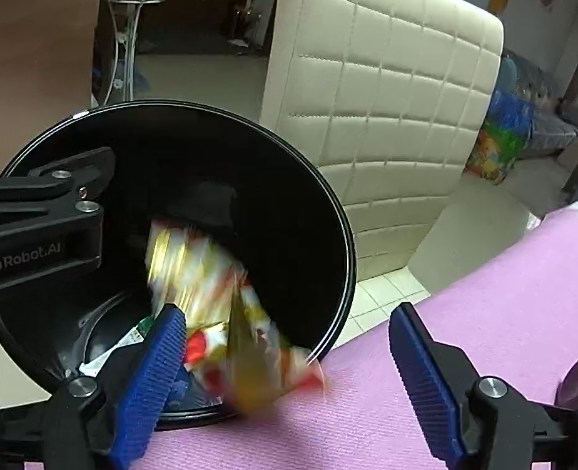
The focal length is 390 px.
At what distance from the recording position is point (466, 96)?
19.63 inches

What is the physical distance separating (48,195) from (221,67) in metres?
3.079

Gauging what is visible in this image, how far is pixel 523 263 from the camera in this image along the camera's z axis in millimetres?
300

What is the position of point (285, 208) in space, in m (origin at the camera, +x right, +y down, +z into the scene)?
(-0.002, -0.019, 0.266)

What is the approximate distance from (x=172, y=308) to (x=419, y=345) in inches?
2.83

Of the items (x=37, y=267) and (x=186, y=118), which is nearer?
(x=37, y=267)

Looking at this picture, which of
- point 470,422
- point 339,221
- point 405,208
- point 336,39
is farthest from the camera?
point 405,208

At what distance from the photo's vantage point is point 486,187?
2340 mm

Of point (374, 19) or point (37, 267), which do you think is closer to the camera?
point (37, 267)

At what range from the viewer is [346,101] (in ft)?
1.315

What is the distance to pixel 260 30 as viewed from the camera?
10.951 ft

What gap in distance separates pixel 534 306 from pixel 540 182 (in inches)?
126.85

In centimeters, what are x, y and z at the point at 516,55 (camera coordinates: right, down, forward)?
(249.6, -193.2, 335.1)

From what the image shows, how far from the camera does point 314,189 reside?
247mm

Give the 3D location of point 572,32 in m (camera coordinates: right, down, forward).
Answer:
(3.992, -2.769, 3.746)

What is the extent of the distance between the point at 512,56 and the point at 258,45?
266.2cm

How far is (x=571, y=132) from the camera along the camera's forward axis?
3.426 metres

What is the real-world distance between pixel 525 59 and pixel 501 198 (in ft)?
8.211

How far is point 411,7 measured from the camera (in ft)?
1.248

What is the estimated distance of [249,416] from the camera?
152mm

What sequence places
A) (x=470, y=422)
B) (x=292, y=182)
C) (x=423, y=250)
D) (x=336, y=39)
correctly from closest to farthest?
(x=470, y=422), (x=292, y=182), (x=336, y=39), (x=423, y=250)

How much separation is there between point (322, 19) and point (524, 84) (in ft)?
14.048

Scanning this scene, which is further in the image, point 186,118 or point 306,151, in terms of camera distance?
point 306,151
